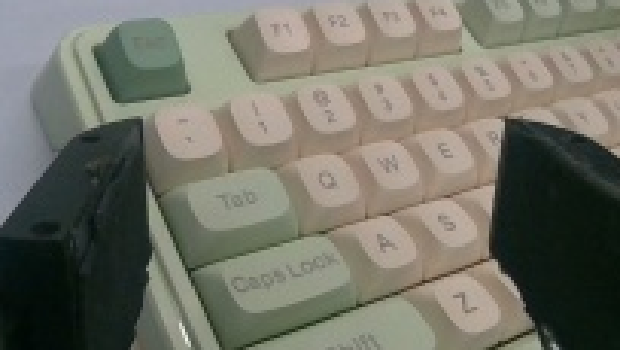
I'm trying to tell which is farther from the camera, the surface at (357,77) or the surface at (475,1). Of the surface at (357,77) and the surface at (475,1), the one farther from the camera is the surface at (475,1).
What's nearer the camera in this picture, the surface at (408,232) or the surface at (542,229)? Out of the surface at (408,232) and the surface at (542,229), closest to the camera is the surface at (542,229).
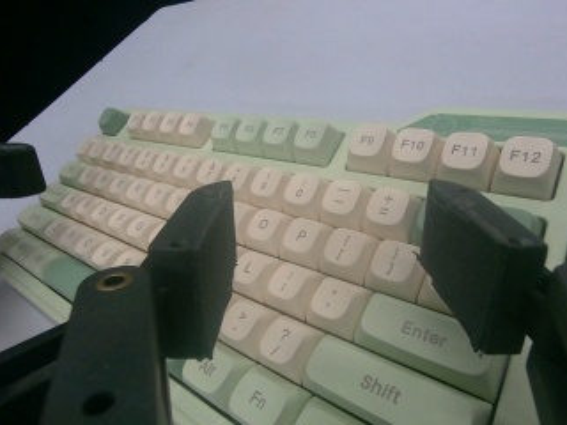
I'm trying to tell which is farther from the camera, the surface at (185,77) or the surface at (493,319). Of the surface at (185,77) and the surface at (493,319), the one farther from the camera is the surface at (185,77).
What's nearer the camera in this picture, the surface at (507,402) or the surface at (61,100)? Out of the surface at (507,402) and the surface at (61,100), closest to the camera is the surface at (507,402).
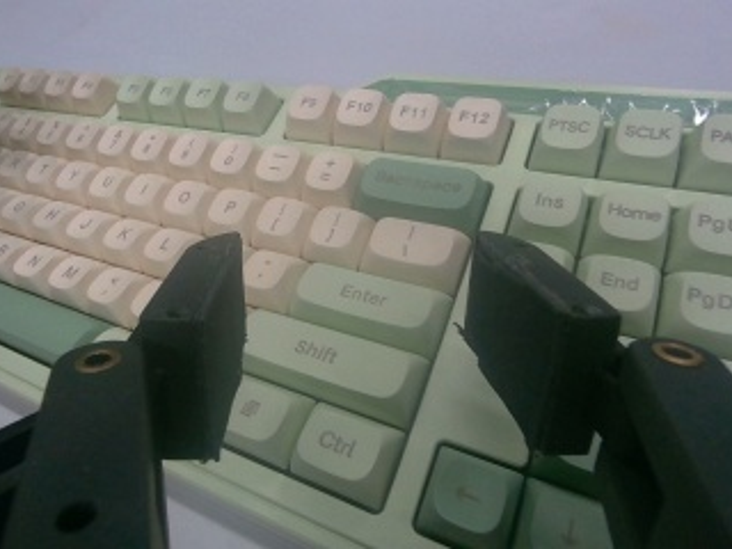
I'm trying to tell which is farther from the camera, the surface at (287,101) or the surface at (218,332). Of the surface at (287,101) and the surface at (218,332), the one farther from the camera is the surface at (287,101).
What's nearer the camera in this picture, the surface at (344,353) or the surface at (506,197)? Out of the surface at (344,353) and the surface at (506,197), closest to the camera is the surface at (344,353).
